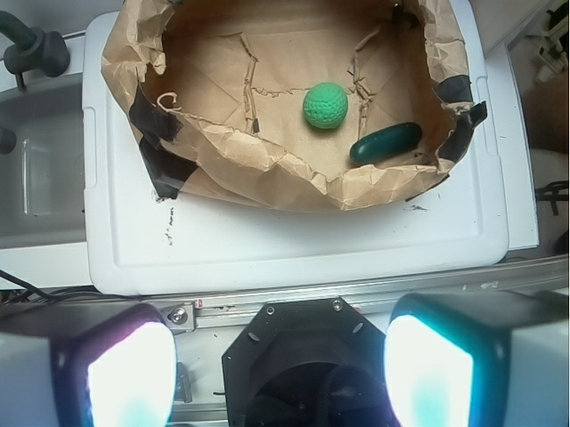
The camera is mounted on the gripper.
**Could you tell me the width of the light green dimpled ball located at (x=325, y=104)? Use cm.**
About 4.0 centimeters.

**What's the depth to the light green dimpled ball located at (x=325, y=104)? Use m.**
About 0.257 meters.

